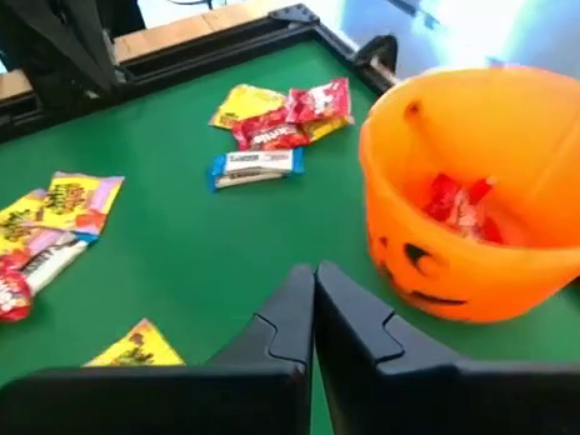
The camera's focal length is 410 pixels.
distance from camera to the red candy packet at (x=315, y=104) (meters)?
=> About 0.47 m from the camera.
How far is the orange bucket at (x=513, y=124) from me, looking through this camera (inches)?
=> 13 in or so.
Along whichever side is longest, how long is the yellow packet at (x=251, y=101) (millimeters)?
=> About 81 mm, I think.
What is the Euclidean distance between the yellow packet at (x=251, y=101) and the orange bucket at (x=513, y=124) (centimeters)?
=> About 30 cm.
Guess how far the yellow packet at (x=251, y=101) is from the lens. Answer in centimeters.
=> I'd say 51 cm.
